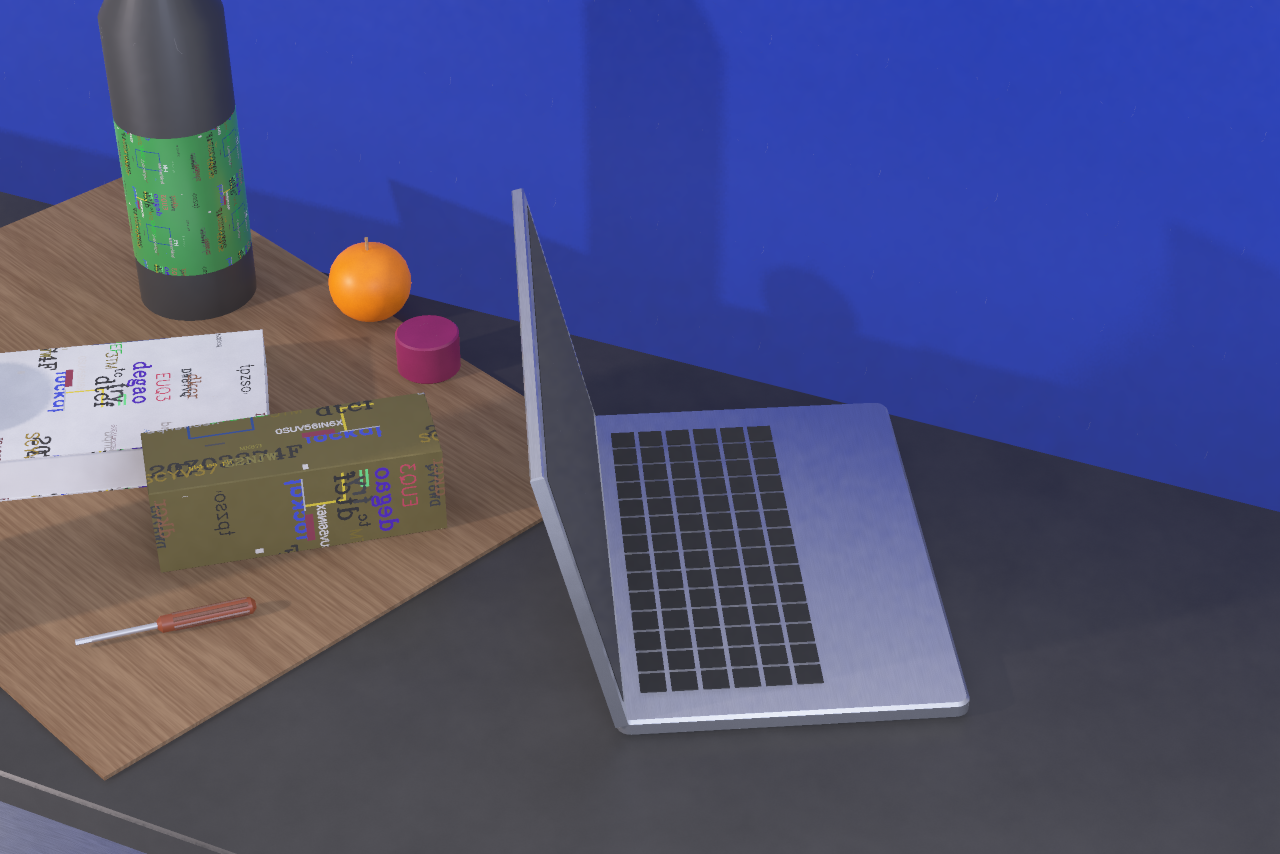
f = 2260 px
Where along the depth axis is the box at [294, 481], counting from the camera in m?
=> 1.45
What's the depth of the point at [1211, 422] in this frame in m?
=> 1.85
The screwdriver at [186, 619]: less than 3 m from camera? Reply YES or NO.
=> YES
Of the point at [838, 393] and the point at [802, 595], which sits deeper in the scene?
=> point at [838, 393]
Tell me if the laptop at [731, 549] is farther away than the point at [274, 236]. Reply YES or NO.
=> NO
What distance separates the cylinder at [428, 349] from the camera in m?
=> 1.62
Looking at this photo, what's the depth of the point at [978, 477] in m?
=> 1.55
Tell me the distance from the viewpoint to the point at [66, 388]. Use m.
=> 1.57
